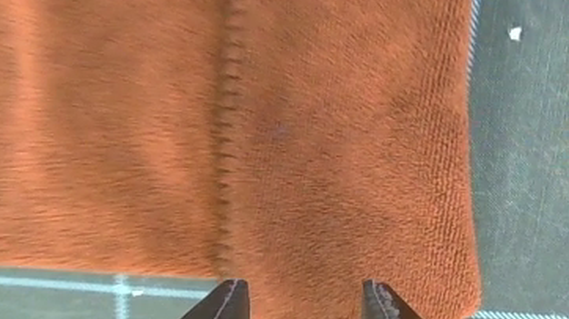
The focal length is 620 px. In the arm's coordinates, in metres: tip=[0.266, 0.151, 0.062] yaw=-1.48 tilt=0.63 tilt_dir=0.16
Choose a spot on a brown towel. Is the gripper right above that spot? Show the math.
Brown towel: at (113, 62)
Where the gripper would land: (309, 258)
Gap right in the picture ~ -0.058 m
Gap up in the picture ~ 0.057 m
Picture right, in the arm's axes = (cos(yaw), sin(yaw)) = (cos(-1.48), sin(-1.48)) = (0.091, -0.996)
Picture up, in the arm's axes = (-sin(yaw), cos(yaw)) = (0.996, 0.091)
Move = gap right * picture right + gap up * picture up = -0.058 * (0.091, -0.996) + 0.057 * (0.996, 0.091) = (0.051, 0.063) m
Goal = tip + move = (0.266, 0.151) + (0.051, 0.063) = (0.317, 0.214) m
Length of the move = sqrt(0.051**2 + 0.063**2) = 0.081 m
Lined up (within 0.02 m)? 0.081 >= 0.02, so no
